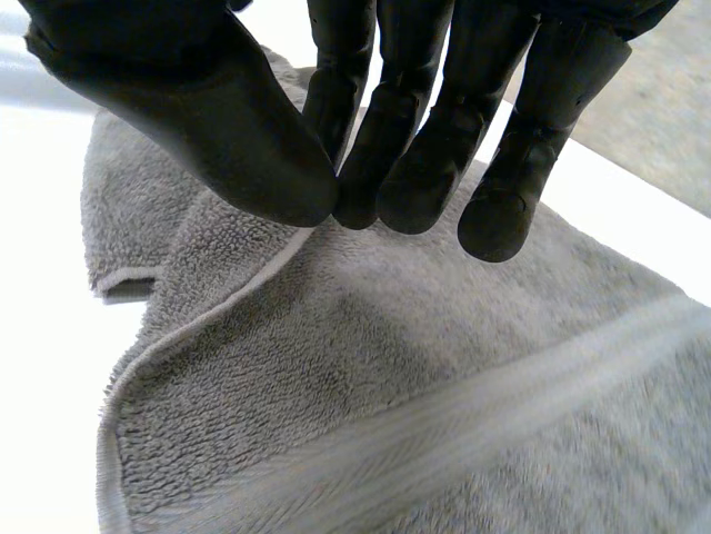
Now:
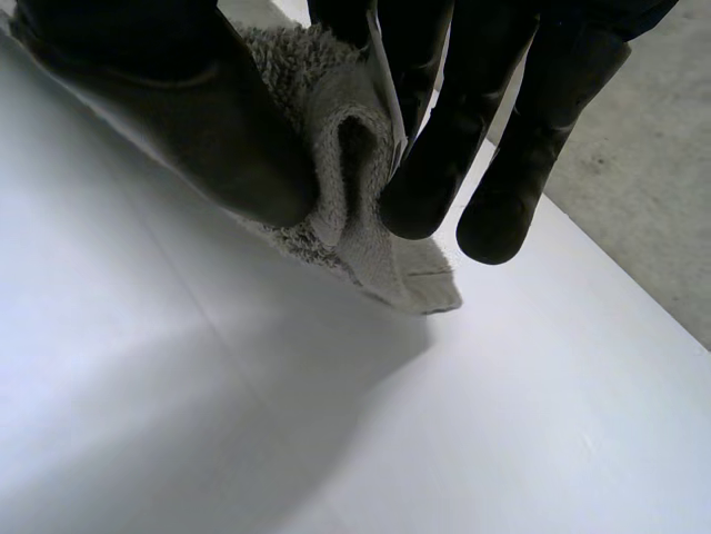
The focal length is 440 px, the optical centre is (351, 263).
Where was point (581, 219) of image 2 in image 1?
out of view
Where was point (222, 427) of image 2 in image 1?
out of view
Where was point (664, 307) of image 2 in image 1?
out of view
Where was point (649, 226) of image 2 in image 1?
out of view
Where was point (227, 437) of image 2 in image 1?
out of view
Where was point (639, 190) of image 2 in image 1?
out of view
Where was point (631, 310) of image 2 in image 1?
out of view
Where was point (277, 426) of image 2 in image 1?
out of view
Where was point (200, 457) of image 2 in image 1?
out of view
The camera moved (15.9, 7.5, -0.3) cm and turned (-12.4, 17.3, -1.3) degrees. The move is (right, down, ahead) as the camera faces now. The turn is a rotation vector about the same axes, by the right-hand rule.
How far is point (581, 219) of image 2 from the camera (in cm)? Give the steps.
Same point in image 1: out of view, so can't triangulate
Depth by eye ≈ 60.2 cm
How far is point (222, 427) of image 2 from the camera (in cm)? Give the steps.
Same point in image 1: out of view, so can't triangulate
Depth by eye ≈ 17.6 cm
